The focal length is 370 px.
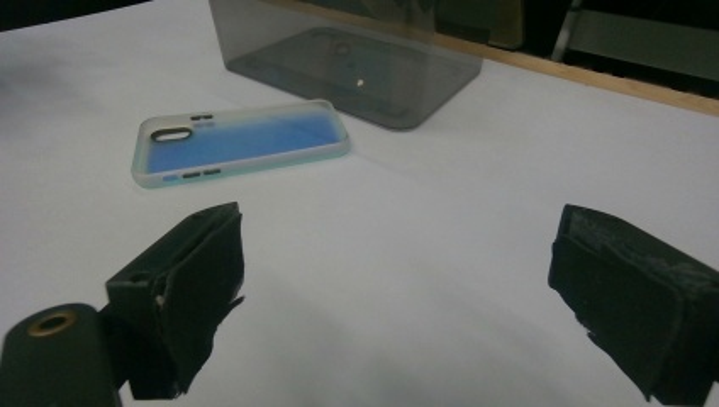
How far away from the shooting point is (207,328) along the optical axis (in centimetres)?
7.5

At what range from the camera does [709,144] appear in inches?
11.19

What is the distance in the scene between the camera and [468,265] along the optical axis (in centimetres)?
19.5

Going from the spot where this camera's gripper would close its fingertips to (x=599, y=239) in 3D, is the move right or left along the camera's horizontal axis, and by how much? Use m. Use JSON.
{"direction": "right", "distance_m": 0.041}

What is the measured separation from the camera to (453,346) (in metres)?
0.162

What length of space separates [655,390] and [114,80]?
0.438 metres

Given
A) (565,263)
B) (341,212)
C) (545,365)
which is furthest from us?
(341,212)

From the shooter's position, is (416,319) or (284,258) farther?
(284,258)

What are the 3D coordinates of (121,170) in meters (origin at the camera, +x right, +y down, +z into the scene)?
(-0.163, -0.022, 0.252)

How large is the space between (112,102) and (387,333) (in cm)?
31.5

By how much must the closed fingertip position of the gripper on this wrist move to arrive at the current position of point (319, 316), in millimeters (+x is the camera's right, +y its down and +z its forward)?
(-27, 47, 60)

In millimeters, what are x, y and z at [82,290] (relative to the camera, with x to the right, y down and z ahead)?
(-137, 44, 181)

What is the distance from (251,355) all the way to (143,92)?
11.41 inches

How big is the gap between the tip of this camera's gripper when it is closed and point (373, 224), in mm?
104

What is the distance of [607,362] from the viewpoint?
0.157m

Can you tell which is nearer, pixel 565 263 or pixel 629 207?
pixel 565 263

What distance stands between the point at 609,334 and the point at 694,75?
5.881ft

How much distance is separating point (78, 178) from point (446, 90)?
28.4 centimetres

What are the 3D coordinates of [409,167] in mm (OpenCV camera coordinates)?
(35, -25, 258)

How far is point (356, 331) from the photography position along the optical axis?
167mm

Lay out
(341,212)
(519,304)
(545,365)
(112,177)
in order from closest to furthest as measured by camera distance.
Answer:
(545,365)
(519,304)
(341,212)
(112,177)

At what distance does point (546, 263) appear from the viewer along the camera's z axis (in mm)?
196

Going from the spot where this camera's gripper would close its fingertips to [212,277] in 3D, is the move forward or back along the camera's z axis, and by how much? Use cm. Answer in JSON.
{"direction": "back", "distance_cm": 3.6}

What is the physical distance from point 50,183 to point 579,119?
0.400 m

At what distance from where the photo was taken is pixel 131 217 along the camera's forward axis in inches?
8.61

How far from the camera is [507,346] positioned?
162mm

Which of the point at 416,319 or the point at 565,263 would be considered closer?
the point at 565,263
